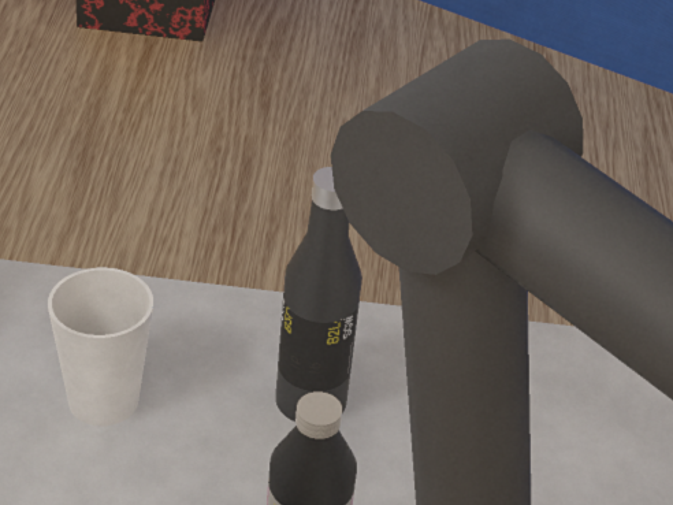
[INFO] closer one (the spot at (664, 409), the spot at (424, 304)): spot at (424, 304)
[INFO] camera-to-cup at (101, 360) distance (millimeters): 1116
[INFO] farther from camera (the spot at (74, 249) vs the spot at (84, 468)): spot at (74, 249)
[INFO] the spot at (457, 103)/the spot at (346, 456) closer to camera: spot at (457, 103)
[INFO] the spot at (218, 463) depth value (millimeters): 1156
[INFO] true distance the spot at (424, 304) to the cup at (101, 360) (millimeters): 670
